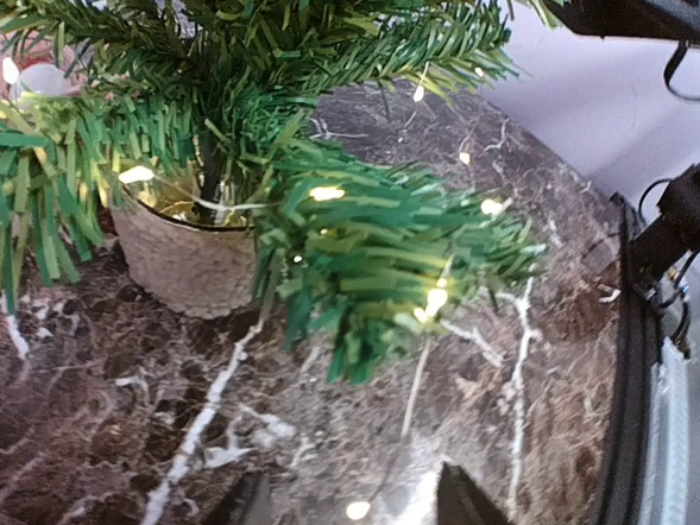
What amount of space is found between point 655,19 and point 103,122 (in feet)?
0.708

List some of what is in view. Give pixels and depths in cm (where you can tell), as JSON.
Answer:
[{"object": "pot", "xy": [194, 266], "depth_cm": 15.7}, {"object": "light string", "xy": [357, 511]}]

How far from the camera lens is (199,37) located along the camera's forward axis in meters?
0.123

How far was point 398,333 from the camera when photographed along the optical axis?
68 mm

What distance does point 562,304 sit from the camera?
1.062ft

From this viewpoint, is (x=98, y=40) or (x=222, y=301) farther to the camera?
(x=222, y=301)

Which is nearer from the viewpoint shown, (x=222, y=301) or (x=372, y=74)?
(x=372, y=74)

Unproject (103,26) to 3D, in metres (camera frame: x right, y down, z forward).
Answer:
(-0.077, -0.075, 0.097)

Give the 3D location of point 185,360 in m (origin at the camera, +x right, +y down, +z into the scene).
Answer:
(-0.077, 0.046, 0.177)

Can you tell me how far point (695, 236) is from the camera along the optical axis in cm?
35.9

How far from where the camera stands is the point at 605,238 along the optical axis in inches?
18.22

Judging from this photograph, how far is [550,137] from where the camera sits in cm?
65.1

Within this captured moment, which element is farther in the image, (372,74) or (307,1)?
(372,74)

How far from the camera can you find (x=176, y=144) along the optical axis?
115mm

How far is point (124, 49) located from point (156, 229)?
67 mm

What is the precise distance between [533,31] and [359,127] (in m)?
0.449

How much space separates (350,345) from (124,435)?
5.28 inches

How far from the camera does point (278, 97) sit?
0.131 m
